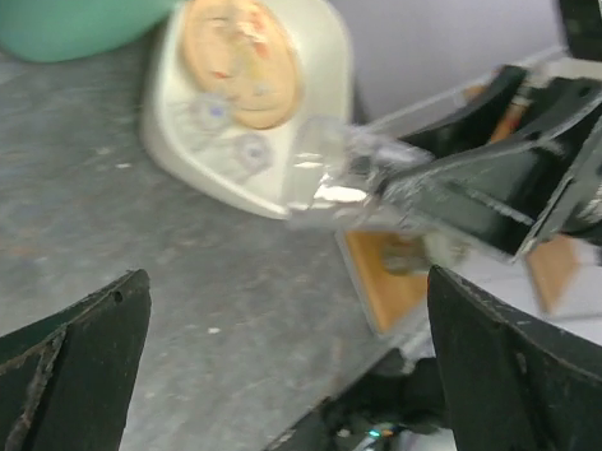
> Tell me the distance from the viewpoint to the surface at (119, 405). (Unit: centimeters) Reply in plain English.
The camera is separated from the surface at (119, 405) by 12.3 cm.
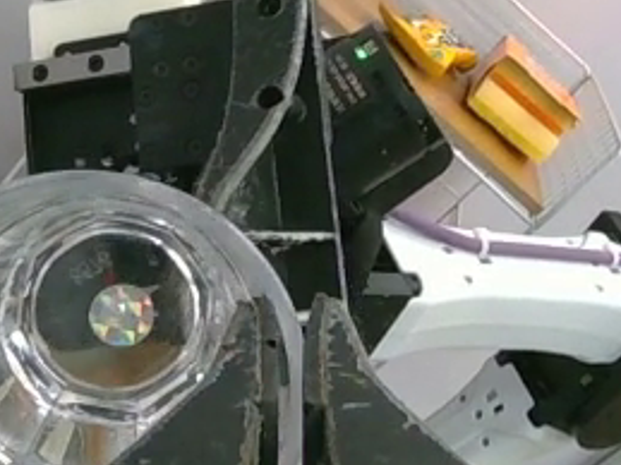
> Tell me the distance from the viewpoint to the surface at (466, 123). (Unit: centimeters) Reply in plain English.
The camera is separated from the surface at (466, 123) by 65.8 cm.
